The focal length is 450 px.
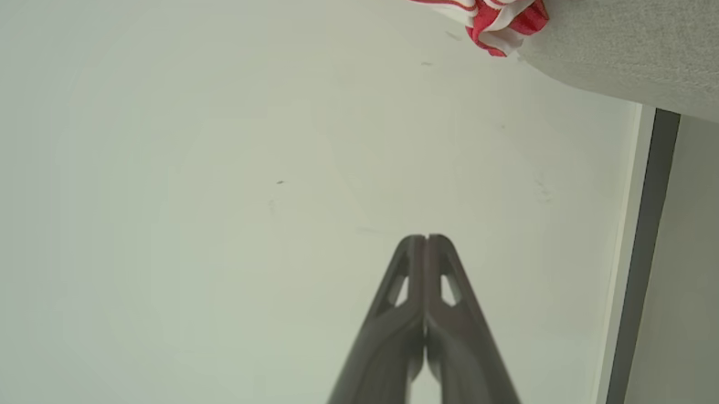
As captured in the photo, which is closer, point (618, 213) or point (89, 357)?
point (618, 213)

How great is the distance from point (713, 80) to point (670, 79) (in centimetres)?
3.3

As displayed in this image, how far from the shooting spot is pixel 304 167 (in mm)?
643

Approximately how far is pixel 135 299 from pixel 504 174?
58.9 cm

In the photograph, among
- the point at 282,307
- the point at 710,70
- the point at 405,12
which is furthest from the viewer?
the point at 282,307

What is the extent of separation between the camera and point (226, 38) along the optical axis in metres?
0.59

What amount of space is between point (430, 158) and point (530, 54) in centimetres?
25.7

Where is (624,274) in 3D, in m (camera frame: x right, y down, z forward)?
(0.432, 0.118, 0.656)

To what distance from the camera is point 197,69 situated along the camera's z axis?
60.5cm

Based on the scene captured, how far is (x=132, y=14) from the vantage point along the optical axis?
584mm

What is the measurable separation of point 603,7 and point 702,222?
1.624ft

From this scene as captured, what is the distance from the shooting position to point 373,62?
0.59 meters

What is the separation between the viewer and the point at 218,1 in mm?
575

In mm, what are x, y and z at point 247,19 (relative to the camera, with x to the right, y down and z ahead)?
(-132, -219, 580)

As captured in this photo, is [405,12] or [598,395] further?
[598,395]

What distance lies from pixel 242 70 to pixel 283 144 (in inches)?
4.03

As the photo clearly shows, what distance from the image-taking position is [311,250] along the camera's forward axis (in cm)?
68.9

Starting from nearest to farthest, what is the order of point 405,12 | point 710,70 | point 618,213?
point 710,70 < point 405,12 < point 618,213

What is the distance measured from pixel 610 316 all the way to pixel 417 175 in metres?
0.43

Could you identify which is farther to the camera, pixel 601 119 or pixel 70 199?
pixel 70 199

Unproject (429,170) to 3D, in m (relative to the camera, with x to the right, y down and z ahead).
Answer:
(0.100, -0.046, 0.630)

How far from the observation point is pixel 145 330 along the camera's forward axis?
0.75 metres

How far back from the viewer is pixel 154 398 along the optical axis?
2.618 ft
